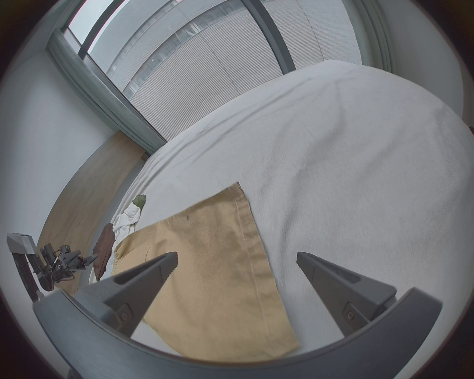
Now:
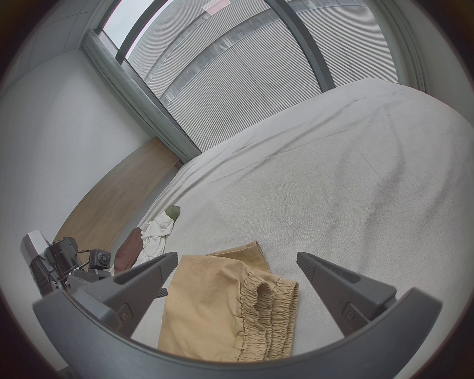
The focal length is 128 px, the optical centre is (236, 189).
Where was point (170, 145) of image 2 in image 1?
[134, 137]
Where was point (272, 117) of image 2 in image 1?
[233, 101]
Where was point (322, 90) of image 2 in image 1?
[283, 73]
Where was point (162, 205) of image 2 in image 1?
[130, 198]
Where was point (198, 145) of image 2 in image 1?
[164, 135]
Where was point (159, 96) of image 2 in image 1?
[123, 88]
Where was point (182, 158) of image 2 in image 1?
[147, 149]
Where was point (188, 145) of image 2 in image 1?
[153, 136]
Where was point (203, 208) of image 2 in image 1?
[165, 191]
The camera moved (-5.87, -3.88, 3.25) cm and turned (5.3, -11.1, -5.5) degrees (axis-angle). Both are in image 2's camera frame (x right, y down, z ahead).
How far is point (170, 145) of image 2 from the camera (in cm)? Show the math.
Same point in image 1: (134, 137)
Lens distortion: too large to triangulate
Depth by eye ≈ 124.9 cm
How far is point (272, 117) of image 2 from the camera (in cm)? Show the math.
Same point in image 1: (233, 101)
Lens distortion: too large to triangulate
Depth by eye ≈ 79.2 cm
